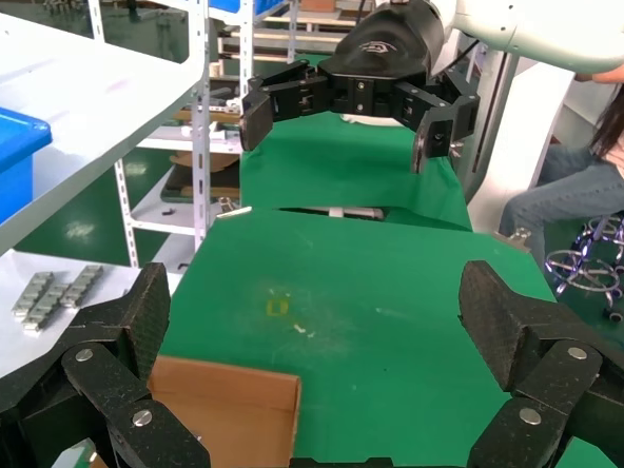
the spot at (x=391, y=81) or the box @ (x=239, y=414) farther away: the box @ (x=239, y=414)
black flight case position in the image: not in this picture
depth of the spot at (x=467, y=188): 80.8 inches
